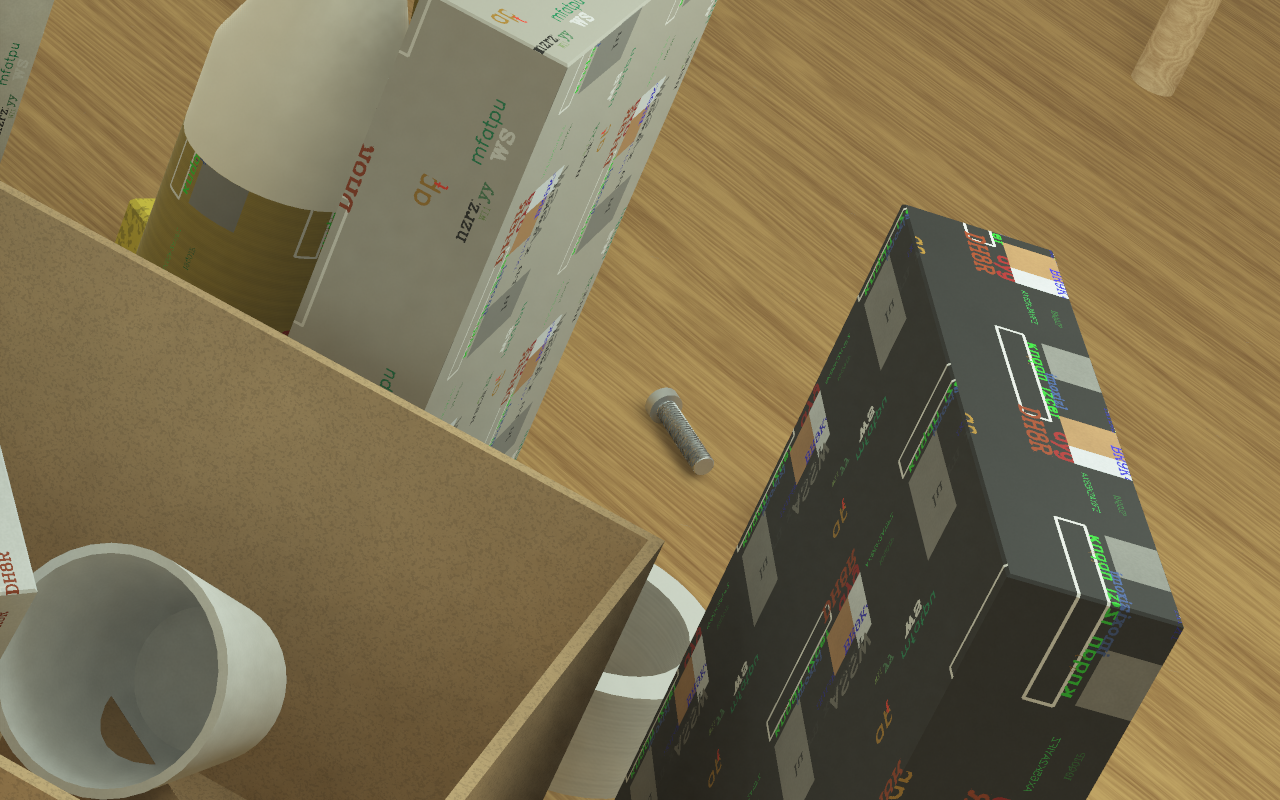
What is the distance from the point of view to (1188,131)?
2.04 m

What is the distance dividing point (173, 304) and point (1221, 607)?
626 mm

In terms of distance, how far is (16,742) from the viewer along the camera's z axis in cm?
101.2

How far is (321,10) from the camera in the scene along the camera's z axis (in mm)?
1205

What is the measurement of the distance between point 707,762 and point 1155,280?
81.6 centimetres

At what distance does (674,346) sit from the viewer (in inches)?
62.05

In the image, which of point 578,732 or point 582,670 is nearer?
point 582,670

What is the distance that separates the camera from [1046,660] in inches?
35.68

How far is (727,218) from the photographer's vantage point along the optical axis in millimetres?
1708

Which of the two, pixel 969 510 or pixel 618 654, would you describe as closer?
pixel 969 510

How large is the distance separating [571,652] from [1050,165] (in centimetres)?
95.4

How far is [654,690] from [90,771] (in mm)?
278

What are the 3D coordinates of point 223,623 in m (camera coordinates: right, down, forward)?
(-0.122, 0.065, 1.007)

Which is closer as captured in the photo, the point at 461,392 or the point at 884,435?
the point at 884,435

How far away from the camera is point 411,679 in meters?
1.14

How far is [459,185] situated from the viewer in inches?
43.23

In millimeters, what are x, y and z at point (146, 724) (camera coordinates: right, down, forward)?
(-156, 102, 1088)
